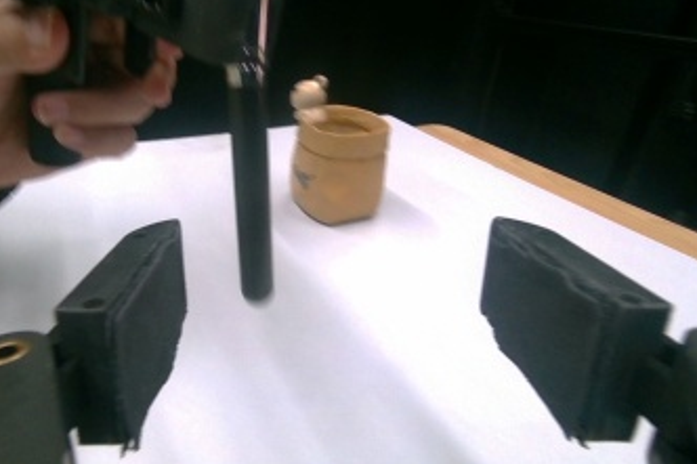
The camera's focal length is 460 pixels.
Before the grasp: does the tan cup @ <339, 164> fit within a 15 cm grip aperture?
Yes

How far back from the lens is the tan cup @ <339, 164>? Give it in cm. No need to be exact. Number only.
34

